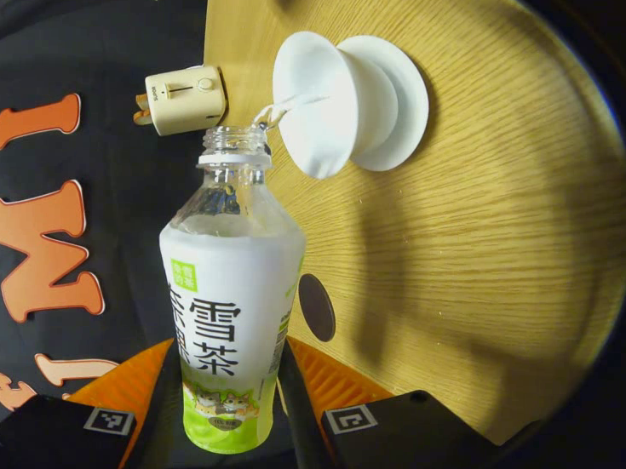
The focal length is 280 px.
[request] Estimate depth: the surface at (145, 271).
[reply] 485 mm
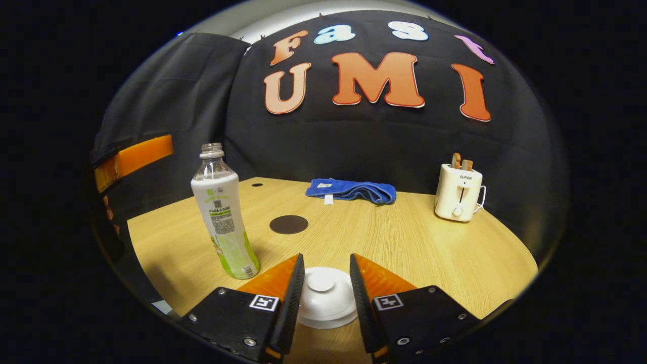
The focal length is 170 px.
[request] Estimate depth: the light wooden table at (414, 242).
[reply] 283 mm
